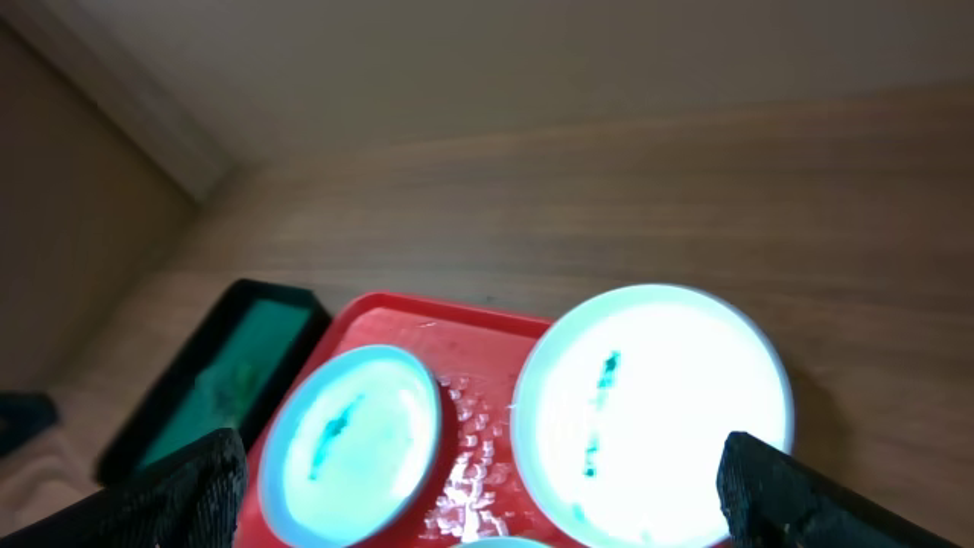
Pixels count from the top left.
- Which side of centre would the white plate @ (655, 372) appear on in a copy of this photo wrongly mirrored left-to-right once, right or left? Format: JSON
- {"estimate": "left"}
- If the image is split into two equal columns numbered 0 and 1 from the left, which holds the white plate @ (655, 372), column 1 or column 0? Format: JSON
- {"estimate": "column 1"}
